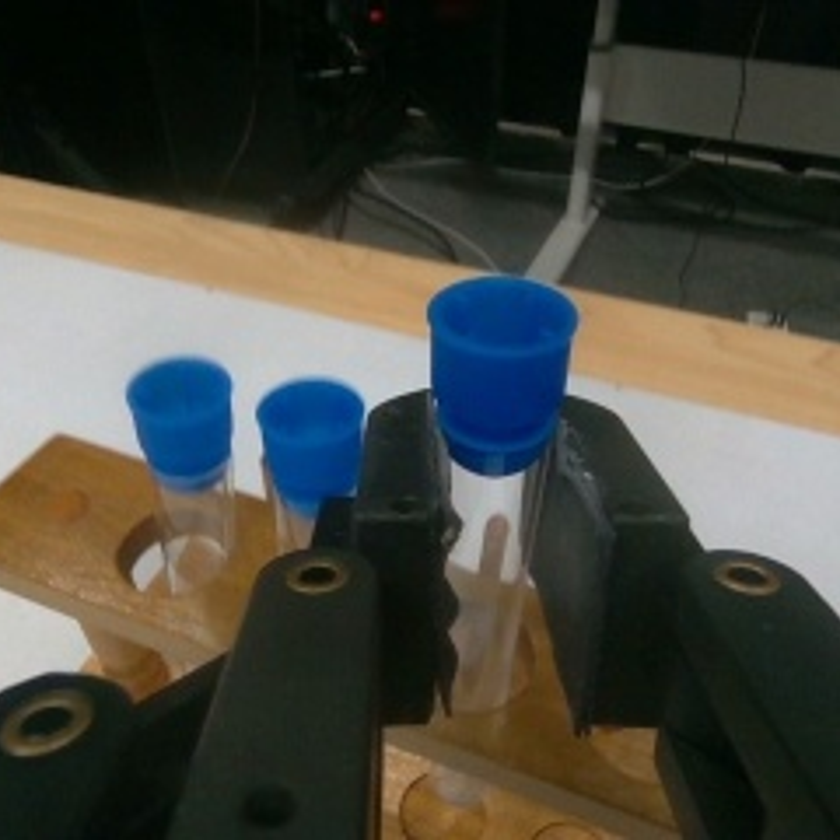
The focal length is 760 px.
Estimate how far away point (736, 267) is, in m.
1.593
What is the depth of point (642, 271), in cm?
158.2
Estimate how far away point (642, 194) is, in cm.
183.7
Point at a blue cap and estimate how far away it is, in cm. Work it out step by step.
Position in the image: (502, 320)
Opposite edges: (502, 278), (502, 474)
Size in the image = 474 - 278 = 196 px
True size: about 2.0 cm
Depth = focal length * true size / size in the image = 760 * 2.0 / 196 = 7.8 cm
